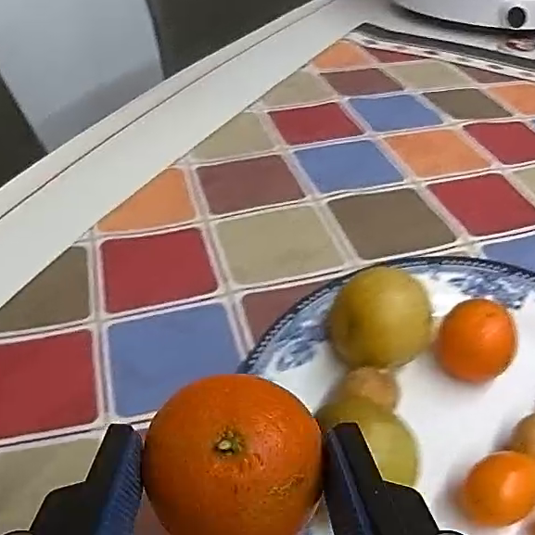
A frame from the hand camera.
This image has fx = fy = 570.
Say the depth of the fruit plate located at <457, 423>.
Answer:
242 mm
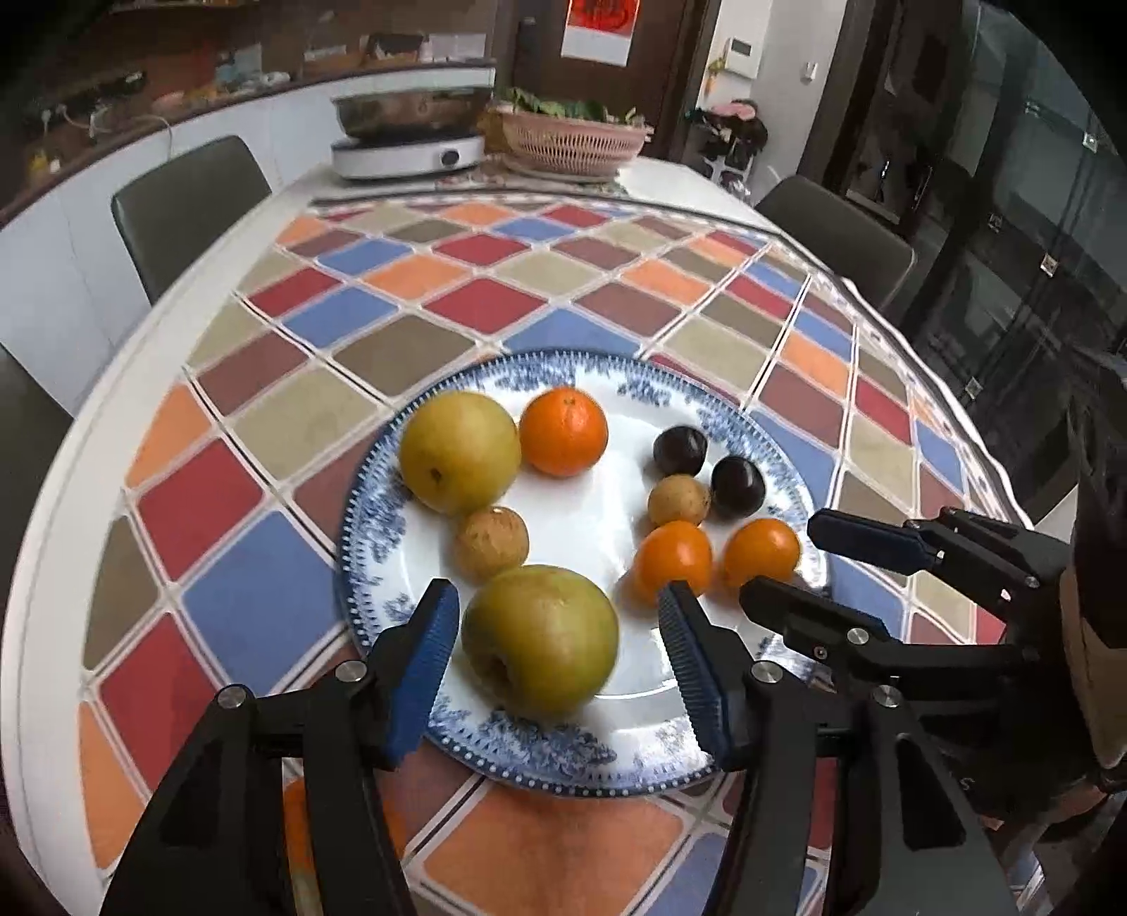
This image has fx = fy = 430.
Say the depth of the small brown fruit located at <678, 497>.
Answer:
173 mm
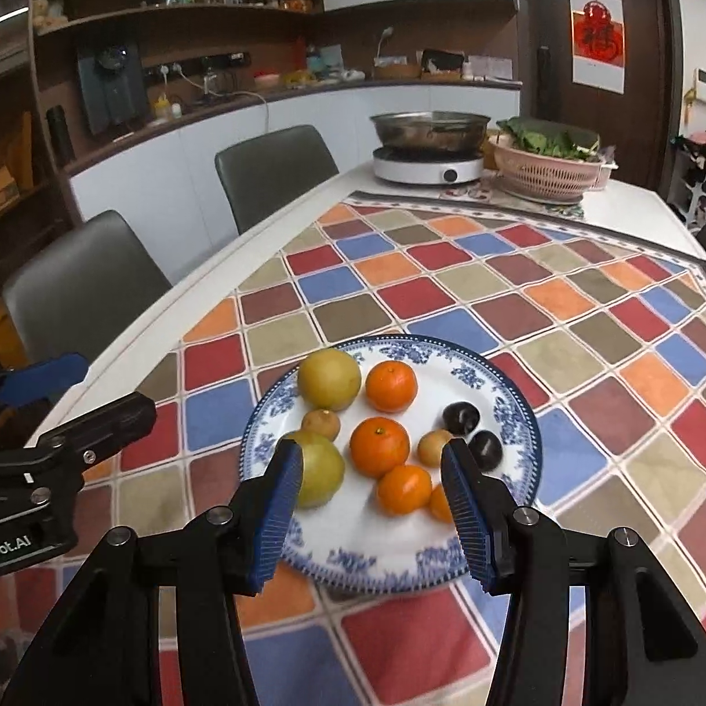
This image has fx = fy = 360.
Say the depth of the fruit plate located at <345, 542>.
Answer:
199 mm
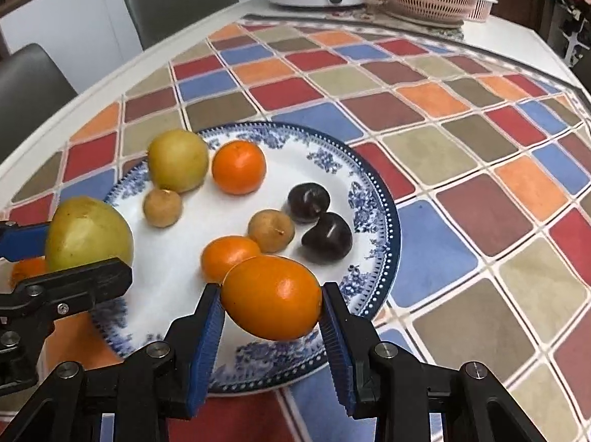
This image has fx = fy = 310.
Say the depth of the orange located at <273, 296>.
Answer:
99 mm
